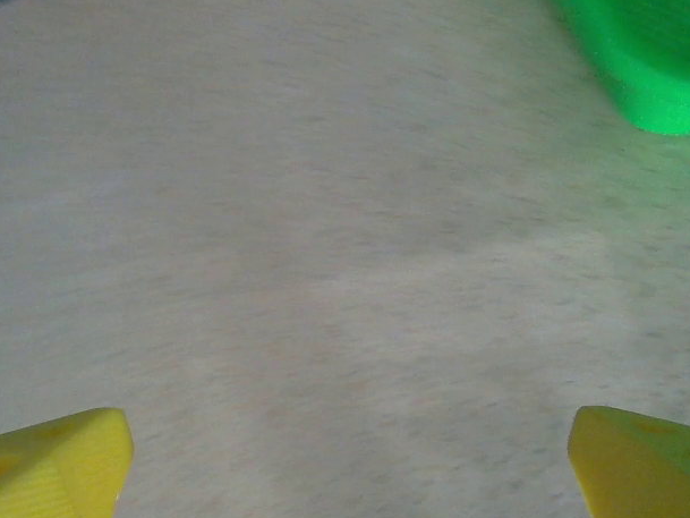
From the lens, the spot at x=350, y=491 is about 27.3 cm away.
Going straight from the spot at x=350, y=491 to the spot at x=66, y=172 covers 38.8 cm.
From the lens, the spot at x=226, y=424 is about 31.0 cm away.
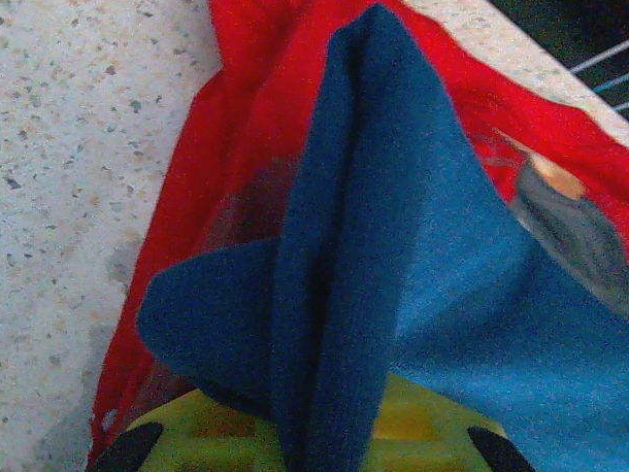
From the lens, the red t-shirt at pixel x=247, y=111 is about 12.8 cm away.
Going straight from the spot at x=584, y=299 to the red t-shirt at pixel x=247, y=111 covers 11.4 cm.
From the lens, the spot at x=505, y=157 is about 15.4 cm away.
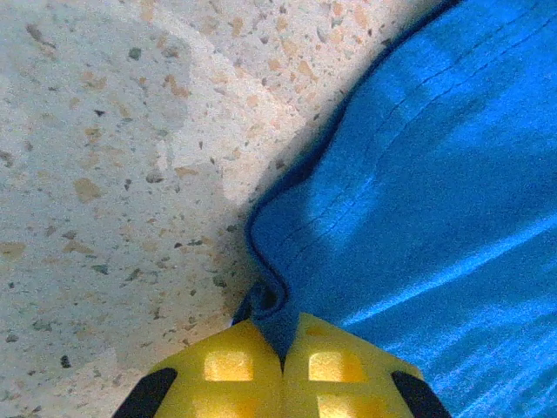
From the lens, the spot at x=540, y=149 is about 11.3 cm away.
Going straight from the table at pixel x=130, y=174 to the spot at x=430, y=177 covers 8.1 cm.
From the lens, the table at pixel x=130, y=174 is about 6.7 cm away.
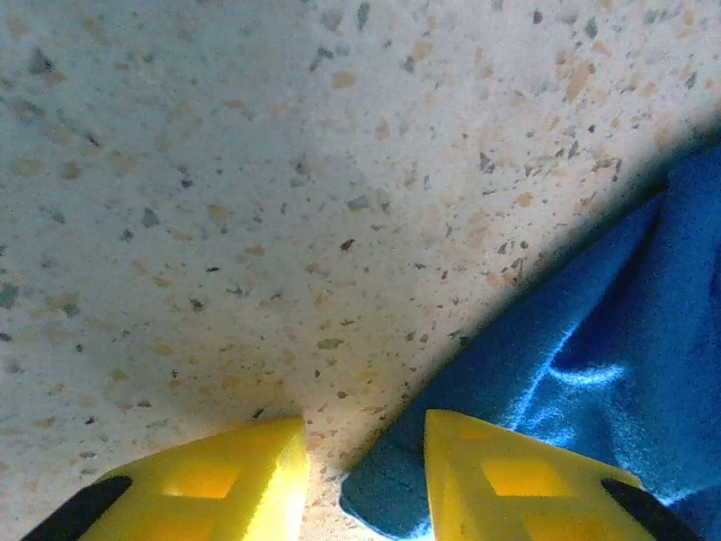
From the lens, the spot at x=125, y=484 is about 6.1 cm away.
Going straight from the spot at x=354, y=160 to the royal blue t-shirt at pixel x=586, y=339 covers 6.6 cm.
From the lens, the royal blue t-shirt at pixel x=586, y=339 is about 9.3 cm away.
